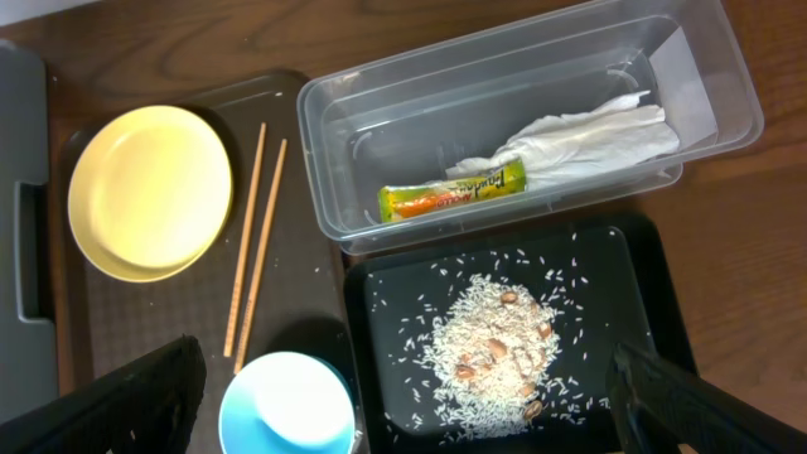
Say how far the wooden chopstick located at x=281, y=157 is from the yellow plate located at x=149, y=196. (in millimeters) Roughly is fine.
154 mm
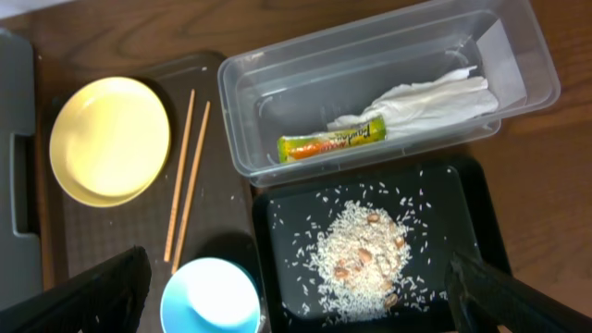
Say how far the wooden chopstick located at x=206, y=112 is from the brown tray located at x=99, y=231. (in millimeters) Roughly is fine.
228 mm
